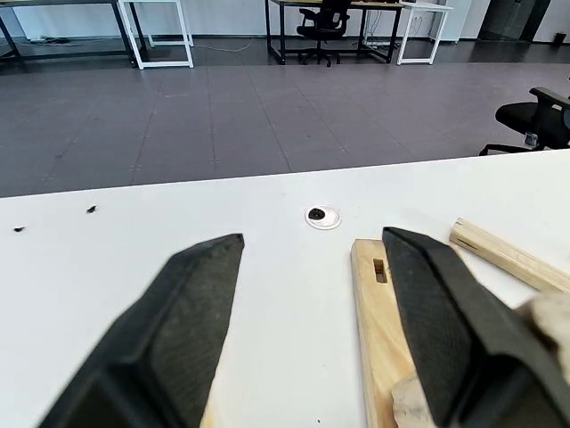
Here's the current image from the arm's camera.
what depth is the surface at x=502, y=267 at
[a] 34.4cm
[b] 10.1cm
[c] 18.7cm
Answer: a
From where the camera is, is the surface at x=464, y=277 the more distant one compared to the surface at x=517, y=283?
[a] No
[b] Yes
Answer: a
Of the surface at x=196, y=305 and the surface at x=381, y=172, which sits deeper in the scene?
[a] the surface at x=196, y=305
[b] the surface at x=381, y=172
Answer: b
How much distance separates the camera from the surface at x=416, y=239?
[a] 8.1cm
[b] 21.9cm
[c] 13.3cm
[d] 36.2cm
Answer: a
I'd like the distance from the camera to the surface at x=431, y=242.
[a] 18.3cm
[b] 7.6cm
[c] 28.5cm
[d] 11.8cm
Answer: b
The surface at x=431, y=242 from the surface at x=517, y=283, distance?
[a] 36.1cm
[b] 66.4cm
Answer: a
